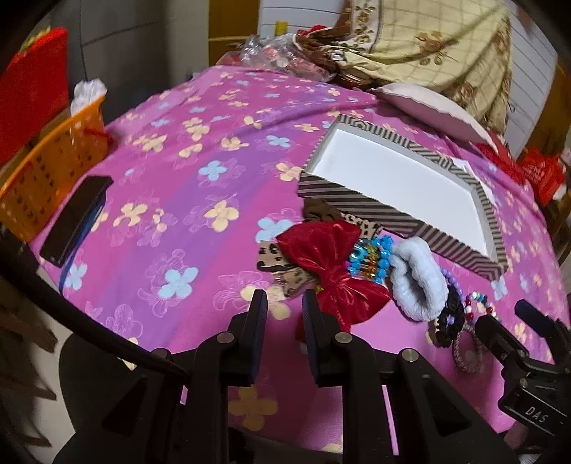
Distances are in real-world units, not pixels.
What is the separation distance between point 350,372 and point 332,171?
0.930 feet

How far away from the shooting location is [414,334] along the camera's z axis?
178mm

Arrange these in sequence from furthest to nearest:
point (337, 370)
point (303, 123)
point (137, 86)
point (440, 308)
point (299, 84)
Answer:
point (137, 86), point (299, 84), point (303, 123), point (440, 308), point (337, 370)

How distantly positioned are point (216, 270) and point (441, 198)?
36.7 cm

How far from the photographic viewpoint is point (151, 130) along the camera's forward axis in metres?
0.353

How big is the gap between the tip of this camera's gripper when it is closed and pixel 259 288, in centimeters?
6.9

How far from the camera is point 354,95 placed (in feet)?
1.883

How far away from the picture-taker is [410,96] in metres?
0.415

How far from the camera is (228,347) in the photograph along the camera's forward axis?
7.2 cm

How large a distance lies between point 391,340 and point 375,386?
5.96 inches

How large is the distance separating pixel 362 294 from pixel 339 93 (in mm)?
653

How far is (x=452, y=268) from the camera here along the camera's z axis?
0.228m

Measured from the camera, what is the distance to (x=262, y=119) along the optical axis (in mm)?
363

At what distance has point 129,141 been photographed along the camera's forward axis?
328 millimetres

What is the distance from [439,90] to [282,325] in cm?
110.9

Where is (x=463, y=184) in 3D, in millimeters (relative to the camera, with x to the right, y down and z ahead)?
(372, -117, 339)

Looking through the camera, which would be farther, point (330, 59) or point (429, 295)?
point (330, 59)

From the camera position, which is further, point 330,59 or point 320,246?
point 330,59

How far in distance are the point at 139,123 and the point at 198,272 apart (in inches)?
17.38

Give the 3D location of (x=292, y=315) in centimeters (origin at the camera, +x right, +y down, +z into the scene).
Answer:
(0.6, 6.6, 18.4)

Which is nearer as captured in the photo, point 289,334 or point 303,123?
point 289,334

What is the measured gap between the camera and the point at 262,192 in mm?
265

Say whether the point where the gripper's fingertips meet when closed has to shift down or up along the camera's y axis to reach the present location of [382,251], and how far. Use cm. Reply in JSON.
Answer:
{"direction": "up", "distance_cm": 2.4}

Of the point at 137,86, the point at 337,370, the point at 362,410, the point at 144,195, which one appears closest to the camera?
the point at 362,410

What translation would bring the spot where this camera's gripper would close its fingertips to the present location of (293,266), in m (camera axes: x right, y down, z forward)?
(0.007, -0.011, 0.064)

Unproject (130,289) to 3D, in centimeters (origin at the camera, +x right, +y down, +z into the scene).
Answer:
(-15.5, 4.9, 17.4)

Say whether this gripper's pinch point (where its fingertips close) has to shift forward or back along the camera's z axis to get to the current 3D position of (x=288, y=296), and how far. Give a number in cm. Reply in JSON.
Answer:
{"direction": "forward", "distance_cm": 6.2}
